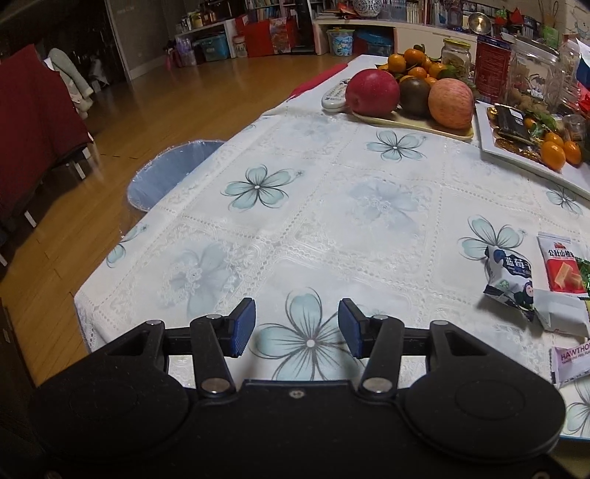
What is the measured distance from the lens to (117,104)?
7.031ft

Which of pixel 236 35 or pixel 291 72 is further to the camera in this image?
pixel 236 35

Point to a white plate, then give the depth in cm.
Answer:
(514, 158), 26.0 cm

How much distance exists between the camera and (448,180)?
268 millimetres

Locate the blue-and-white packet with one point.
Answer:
(511, 275)

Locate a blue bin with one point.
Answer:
(170, 173)

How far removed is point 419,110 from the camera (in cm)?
35.6

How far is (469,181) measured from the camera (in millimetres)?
265

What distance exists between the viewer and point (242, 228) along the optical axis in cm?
25.4

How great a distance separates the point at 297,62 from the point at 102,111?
2.09m

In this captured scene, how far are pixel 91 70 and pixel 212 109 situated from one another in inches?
182.03

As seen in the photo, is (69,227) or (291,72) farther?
(291,72)

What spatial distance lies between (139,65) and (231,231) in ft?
15.91

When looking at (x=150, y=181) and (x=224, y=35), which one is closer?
(x=150, y=181)

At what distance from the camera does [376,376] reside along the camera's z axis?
0.208 ft

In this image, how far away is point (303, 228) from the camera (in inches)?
9.63

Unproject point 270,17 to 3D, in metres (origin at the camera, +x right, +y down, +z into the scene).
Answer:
(-0.279, -2.276, 2.116)

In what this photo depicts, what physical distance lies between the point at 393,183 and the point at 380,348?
22.9 centimetres

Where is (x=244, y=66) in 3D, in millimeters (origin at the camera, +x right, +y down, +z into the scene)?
(-476, -1534, 2050)

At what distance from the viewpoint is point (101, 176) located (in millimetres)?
1059
